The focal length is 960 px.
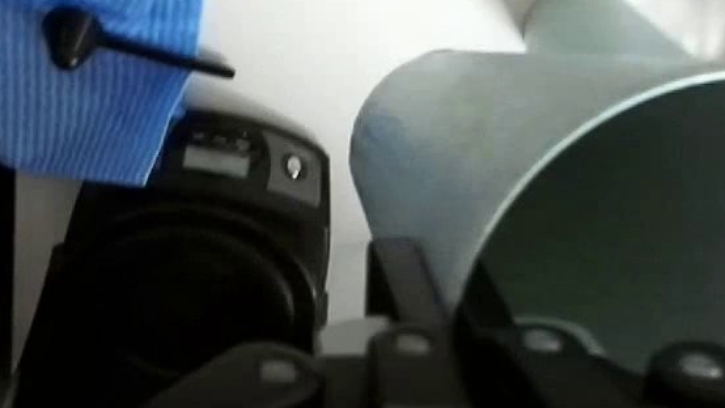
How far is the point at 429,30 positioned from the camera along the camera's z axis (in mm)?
550

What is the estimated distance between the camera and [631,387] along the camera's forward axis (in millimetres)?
128

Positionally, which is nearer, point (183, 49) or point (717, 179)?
point (717, 179)

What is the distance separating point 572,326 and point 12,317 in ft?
1.645

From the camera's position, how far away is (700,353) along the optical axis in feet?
0.421

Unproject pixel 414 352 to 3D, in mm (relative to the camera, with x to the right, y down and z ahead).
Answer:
(6, 19, 127)

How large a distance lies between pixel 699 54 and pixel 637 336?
0.389 m

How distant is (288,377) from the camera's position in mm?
118

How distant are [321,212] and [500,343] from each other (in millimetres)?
453

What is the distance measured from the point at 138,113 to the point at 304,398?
0.452 m

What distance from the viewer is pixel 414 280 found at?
15.2cm

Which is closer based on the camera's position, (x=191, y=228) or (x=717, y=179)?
(x=717, y=179)

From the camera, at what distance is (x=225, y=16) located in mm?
538

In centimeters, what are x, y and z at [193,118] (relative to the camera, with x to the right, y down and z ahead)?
(-10.2, -5.2, 56.9)

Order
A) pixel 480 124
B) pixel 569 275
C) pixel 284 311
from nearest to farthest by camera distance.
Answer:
pixel 480 124 < pixel 569 275 < pixel 284 311

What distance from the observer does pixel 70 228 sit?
0.602 meters

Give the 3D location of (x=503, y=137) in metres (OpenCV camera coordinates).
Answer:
(0.023, -0.011, 0.162)

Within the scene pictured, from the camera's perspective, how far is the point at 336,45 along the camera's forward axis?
1.813 ft

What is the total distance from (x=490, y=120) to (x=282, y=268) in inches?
16.34

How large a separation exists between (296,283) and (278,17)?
0.526 ft

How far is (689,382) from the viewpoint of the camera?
4.85 inches

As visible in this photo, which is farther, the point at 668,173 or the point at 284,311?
the point at 284,311

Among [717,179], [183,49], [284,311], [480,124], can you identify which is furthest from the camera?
[284,311]
